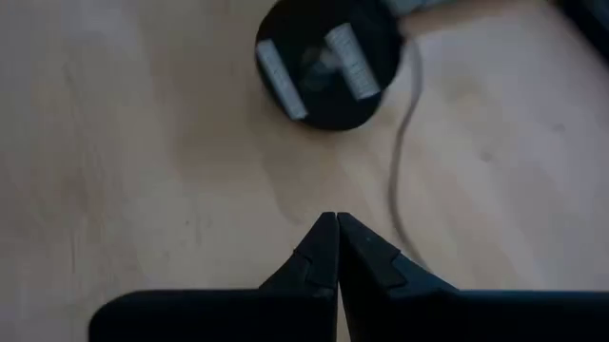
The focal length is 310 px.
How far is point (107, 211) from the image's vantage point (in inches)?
5.82

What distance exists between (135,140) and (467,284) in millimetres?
194

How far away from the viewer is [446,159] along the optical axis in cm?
19.3

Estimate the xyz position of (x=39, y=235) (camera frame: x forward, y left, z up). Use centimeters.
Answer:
(13.9, 12.1, -2.8)

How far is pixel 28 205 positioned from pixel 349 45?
0.167m

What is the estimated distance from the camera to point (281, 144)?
178 millimetres

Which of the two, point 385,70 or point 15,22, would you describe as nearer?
point 385,70

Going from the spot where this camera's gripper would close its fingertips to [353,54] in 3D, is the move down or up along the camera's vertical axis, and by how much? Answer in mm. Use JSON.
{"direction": "up", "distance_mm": 73}

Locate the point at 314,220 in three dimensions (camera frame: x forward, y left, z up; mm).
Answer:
(164, -4, -25)

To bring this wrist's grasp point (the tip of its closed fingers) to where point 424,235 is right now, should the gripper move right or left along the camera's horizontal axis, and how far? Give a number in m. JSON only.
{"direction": "right", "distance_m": 0.055}

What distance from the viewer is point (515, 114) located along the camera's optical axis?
219 millimetres

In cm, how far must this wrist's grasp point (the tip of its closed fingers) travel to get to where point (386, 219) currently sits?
7.1

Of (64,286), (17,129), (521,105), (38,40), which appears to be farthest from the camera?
(521,105)

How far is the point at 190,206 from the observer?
156 millimetres

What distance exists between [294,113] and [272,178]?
0.122 feet

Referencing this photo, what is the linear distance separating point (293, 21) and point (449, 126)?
4.90 inches

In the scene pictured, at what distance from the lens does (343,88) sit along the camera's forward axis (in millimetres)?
153

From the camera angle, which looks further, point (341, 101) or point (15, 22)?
point (15, 22)

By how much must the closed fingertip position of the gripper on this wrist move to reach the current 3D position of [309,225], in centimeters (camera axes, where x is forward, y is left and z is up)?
(5.3, 0.9, -0.9)

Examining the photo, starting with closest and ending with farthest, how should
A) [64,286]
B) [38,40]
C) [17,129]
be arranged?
[64,286] → [17,129] → [38,40]

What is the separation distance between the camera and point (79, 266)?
0.137m

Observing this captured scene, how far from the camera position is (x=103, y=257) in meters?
0.140

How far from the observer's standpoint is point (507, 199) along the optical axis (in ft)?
0.622

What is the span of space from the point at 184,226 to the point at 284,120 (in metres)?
0.081

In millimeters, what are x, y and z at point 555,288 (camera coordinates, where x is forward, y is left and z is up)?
(172, -140, -65)

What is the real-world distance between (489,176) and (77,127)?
0.240m
